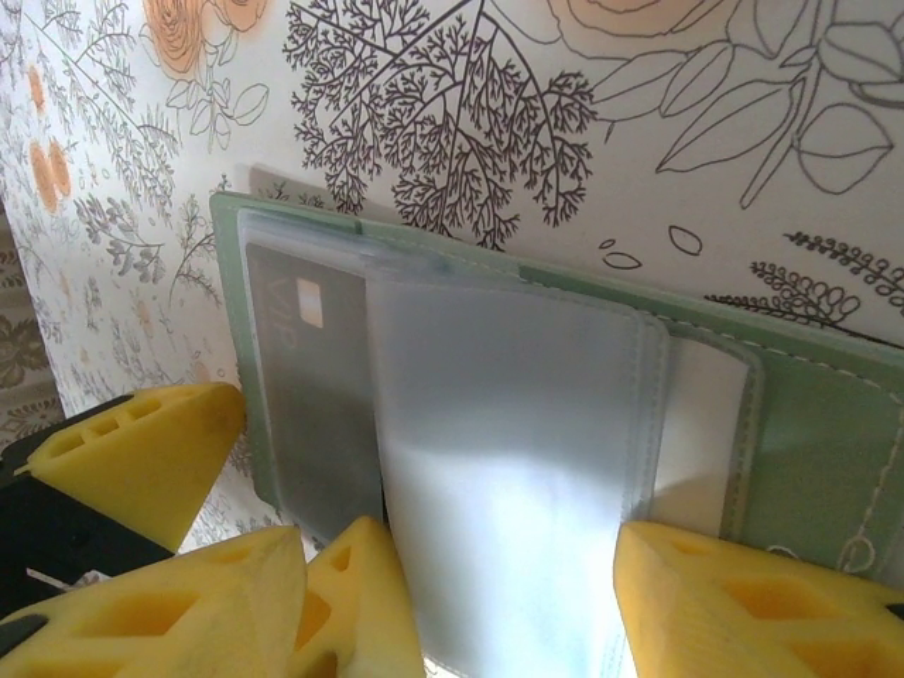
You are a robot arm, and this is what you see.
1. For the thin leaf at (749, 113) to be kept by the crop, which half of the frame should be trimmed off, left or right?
Left
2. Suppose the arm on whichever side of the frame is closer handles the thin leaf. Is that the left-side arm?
No
